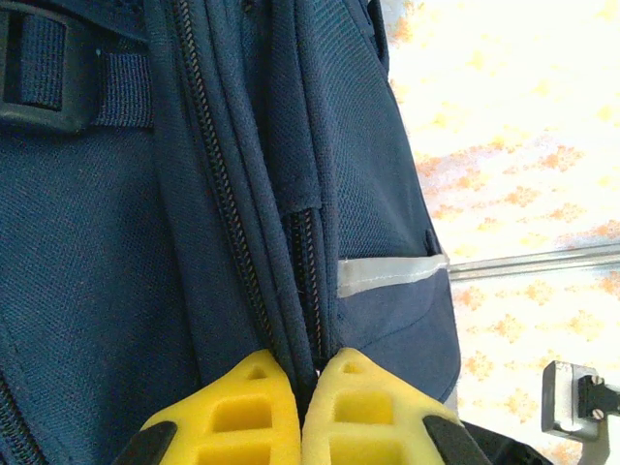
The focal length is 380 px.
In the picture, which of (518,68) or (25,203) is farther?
(518,68)

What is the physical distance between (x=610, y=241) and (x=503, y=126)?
378 mm

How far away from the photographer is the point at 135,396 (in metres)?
0.11

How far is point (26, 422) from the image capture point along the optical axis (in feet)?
0.30

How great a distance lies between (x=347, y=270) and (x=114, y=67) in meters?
0.10

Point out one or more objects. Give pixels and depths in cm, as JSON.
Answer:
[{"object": "navy fabric ridge", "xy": [291, 320], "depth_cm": 8.3}]

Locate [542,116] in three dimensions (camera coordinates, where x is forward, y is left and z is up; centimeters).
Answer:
(50.2, -31.6, 15.5)

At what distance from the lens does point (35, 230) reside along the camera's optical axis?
10.2cm

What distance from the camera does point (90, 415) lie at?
0.339ft

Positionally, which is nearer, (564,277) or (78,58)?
(78,58)

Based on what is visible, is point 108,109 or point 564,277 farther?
point 564,277

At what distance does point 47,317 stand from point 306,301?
7.0 cm

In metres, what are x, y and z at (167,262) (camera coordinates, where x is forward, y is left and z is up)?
(0.121, 0.044, -0.009)

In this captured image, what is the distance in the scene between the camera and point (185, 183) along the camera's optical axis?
10.0cm

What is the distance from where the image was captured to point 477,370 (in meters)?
0.74

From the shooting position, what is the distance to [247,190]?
0.08 m

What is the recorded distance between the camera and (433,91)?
493 millimetres

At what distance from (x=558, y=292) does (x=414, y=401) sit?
32.37 inches
